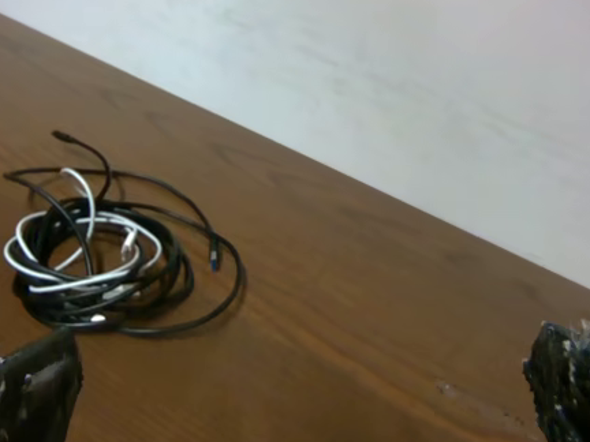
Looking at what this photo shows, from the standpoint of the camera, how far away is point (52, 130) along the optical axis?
505 mm

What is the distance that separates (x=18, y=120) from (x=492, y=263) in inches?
23.09

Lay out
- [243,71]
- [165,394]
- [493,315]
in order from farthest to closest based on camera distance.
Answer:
[243,71] → [493,315] → [165,394]

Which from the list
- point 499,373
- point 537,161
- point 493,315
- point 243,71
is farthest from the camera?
point 243,71

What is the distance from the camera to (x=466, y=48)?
52.1 cm

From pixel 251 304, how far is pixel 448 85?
0.374m

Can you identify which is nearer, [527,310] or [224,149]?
[527,310]

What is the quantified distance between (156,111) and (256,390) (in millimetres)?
466

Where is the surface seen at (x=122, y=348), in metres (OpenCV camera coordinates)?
(-0.114, 0.085, 0.295)

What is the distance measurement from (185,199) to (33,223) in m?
0.151

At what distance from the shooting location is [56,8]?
2.469 feet

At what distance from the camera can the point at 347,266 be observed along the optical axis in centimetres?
44.9

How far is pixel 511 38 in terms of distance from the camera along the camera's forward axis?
1.639 ft

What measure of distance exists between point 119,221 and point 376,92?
372mm

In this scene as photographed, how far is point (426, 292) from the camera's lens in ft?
1.485

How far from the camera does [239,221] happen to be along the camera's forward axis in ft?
1.509

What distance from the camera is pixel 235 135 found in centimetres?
64.7

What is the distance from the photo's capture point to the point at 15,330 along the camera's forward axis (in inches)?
11.15

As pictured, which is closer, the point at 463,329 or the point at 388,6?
the point at 463,329

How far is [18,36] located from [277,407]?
76.9 centimetres

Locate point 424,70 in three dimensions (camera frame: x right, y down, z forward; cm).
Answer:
(16.2, -18.9, 54.9)

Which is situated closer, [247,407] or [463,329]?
[247,407]

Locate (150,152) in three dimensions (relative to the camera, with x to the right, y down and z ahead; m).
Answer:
(-0.172, -0.083, 0.529)
